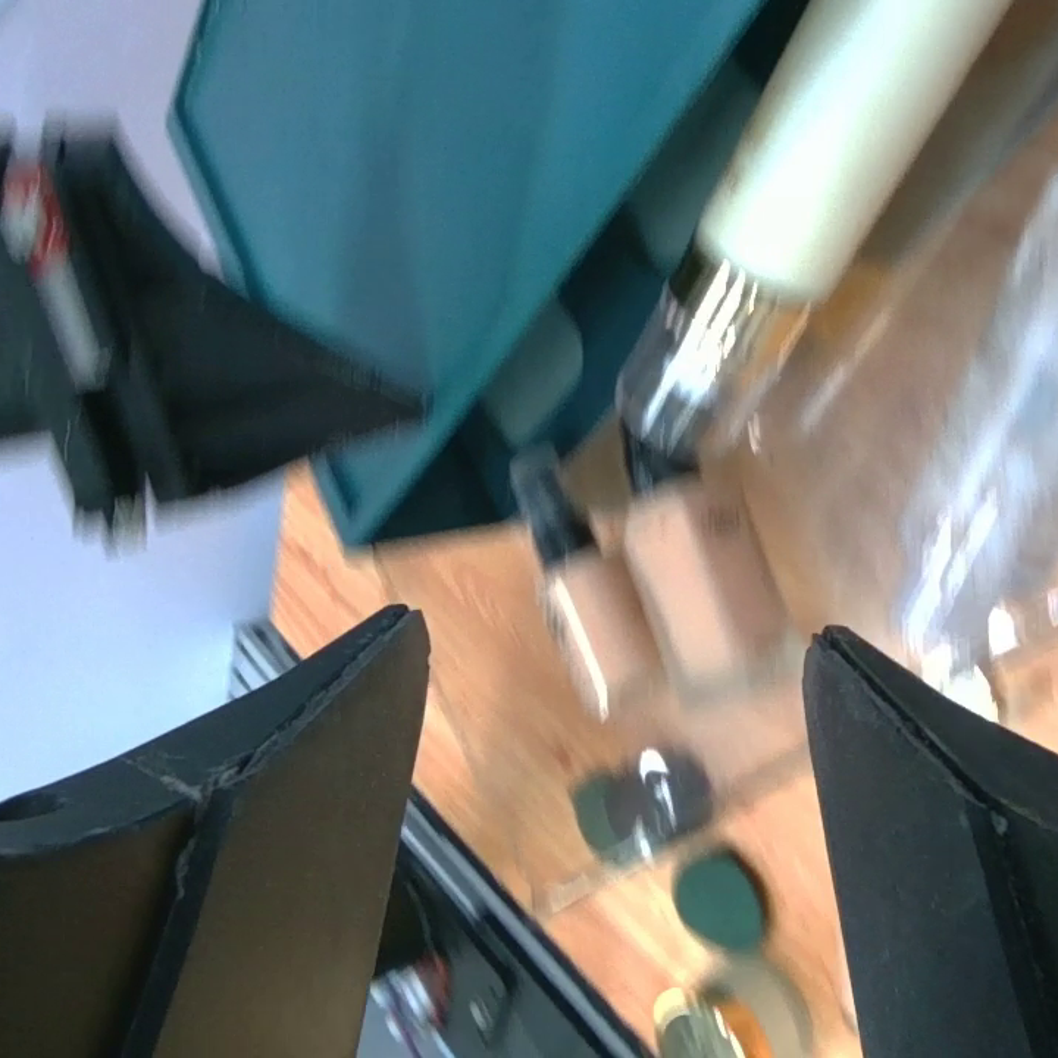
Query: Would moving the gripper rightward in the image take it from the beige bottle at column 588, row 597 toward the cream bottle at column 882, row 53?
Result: yes
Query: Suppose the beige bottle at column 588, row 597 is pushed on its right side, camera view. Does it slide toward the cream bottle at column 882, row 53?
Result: no
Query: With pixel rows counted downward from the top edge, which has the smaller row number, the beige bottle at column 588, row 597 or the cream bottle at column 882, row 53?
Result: the cream bottle
